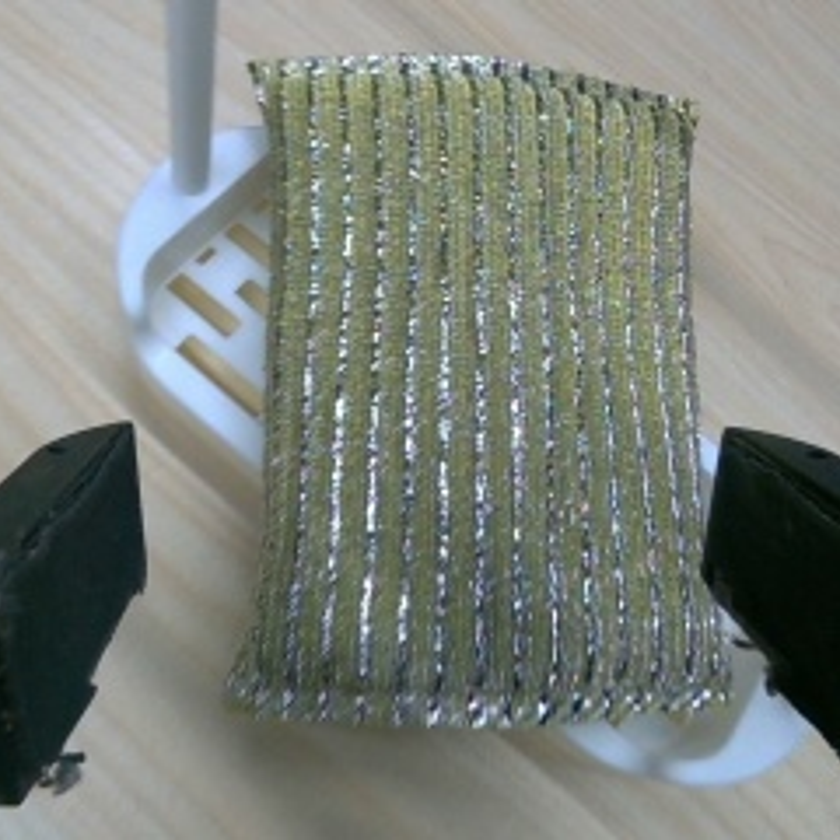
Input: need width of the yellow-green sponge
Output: The yellow-green sponge has a width of 8.6 cm.
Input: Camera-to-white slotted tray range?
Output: The range from the camera to the white slotted tray is 16.5 cm.
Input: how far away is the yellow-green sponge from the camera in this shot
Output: From the look of it, the yellow-green sponge is 14.2 cm from the camera.
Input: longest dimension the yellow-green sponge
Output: Physically, the yellow-green sponge is about 12.8 cm in length.
